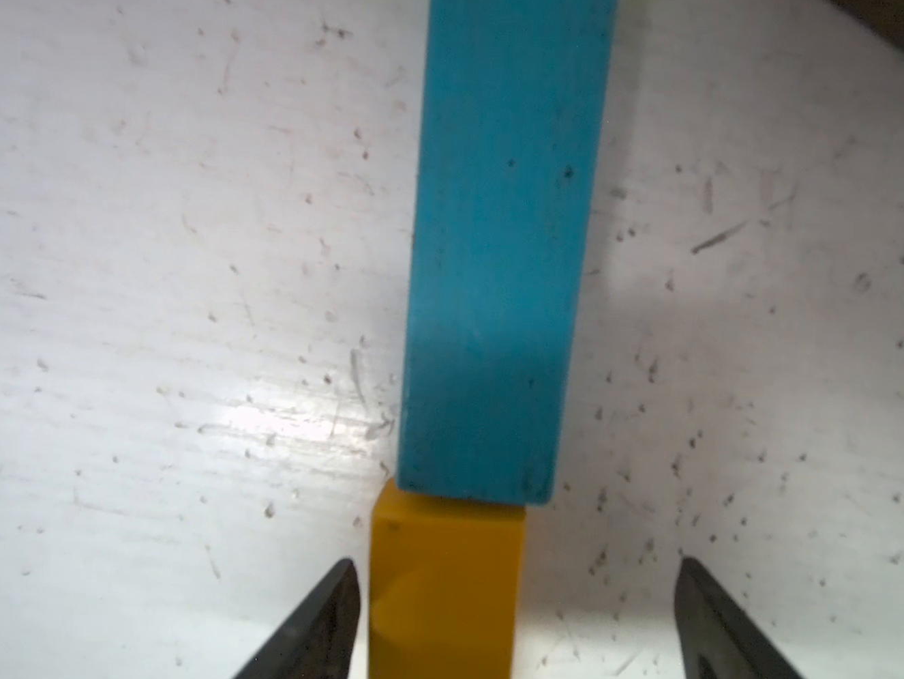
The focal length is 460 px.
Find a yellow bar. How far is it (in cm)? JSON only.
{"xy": [445, 626], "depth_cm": 8.8}
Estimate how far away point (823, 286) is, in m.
0.095
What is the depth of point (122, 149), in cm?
8.8
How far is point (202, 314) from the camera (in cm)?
9.3
